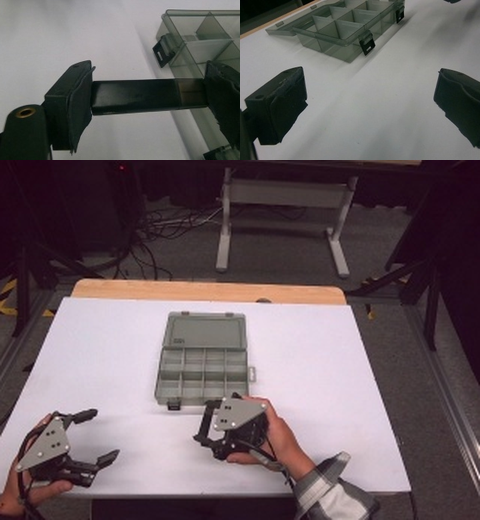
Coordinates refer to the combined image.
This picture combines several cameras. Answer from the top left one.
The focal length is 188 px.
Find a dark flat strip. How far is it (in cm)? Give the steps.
Pixel: (144, 95)
Opposite edges: (91, 98), (204, 94)
Span in the image = √((204 − 91)² + (98 − 94)²) = 113 px
Real span ≈ 5.2 cm
Distance = focal length × real span / span in the image = 188 × 5.2 / 113 = 8.7 cm
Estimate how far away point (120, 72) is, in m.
0.196
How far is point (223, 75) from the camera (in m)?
0.074
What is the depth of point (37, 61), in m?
0.181
